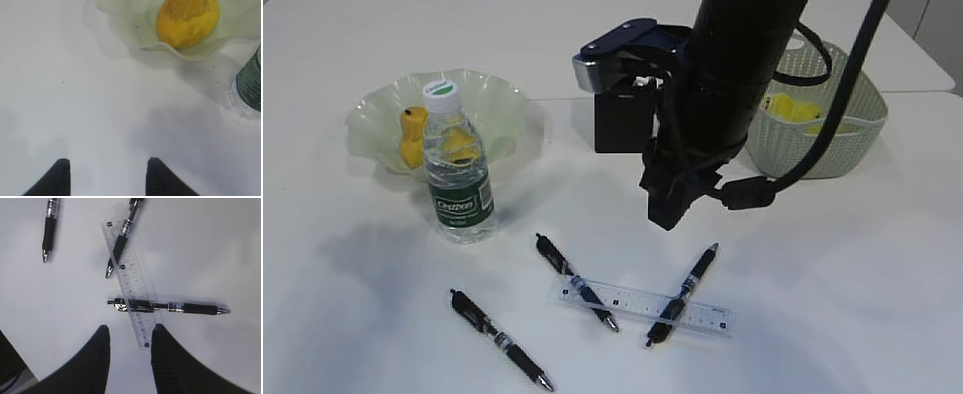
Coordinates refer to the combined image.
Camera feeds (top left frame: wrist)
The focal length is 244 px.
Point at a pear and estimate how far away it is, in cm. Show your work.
Pixel: (187, 20)
Edges: (155, 24), (215, 24)
Size in pixels = 215 − 155 = 60 px
Physical size ≈ 6.9 cm
Distance = focal length × physical size ÷ size in pixels = 244 × 6.9 ÷ 60 = 28.1 cm
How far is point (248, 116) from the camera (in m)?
0.274
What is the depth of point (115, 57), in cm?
33.5
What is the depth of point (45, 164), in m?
0.291
